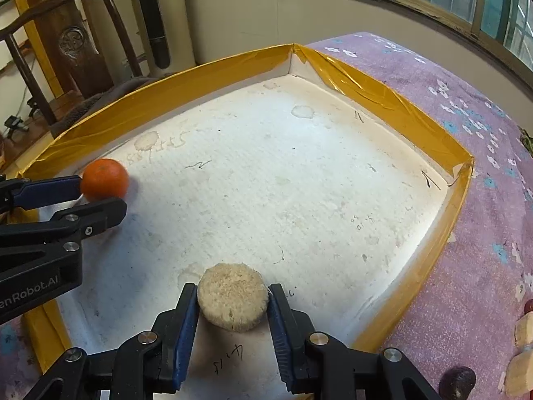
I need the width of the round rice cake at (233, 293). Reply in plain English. Measured across, the round rice cake at (233, 293) comes to 3.0 cm.
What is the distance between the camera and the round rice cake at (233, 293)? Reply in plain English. The round rice cake at (233, 293) appears at a camera distance of 10.2 cm.
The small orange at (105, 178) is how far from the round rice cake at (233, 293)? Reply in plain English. A straight line from the round rice cake at (233, 293) to the small orange at (105, 178) would be 11.0 cm long.
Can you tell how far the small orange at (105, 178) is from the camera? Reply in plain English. The depth of the small orange at (105, 178) is 14.7 cm.
